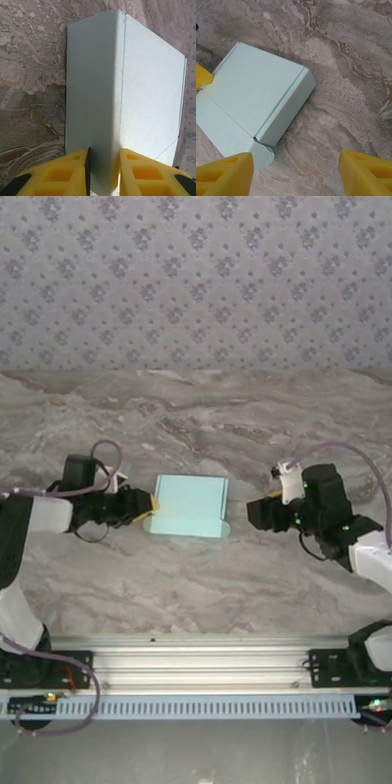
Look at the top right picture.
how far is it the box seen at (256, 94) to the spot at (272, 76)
2.9 centimeters.
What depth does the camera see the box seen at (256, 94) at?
20.0 centimeters.
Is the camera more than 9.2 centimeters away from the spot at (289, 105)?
Yes.
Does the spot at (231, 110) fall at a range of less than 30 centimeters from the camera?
Yes.
